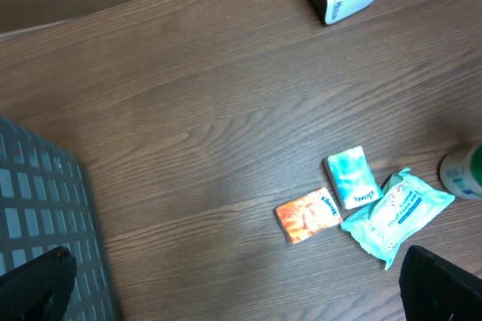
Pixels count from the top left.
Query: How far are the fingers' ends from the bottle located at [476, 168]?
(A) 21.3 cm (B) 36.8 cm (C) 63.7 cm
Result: (B) 36.8 cm
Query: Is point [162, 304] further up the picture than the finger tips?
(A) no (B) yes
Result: (A) no
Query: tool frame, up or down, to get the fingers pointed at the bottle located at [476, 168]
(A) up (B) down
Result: (B) down
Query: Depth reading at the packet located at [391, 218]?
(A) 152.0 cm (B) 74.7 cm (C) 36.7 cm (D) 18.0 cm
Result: (C) 36.7 cm
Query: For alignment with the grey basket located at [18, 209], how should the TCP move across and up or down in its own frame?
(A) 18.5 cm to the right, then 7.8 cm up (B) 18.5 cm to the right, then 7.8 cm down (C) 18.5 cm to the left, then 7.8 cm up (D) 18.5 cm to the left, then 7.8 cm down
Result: (D) 18.5 cm to the left, then 7.8 cm down
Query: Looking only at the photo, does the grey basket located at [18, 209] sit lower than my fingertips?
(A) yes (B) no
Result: (B) no
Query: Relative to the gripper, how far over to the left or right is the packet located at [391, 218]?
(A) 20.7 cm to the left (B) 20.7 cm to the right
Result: (B) 20.7 cm to the right
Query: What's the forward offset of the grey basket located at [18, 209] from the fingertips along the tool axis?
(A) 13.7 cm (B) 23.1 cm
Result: (A) 13.7 cm
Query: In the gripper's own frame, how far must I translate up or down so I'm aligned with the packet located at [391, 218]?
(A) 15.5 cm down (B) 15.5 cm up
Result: (A) 15.5 cm down
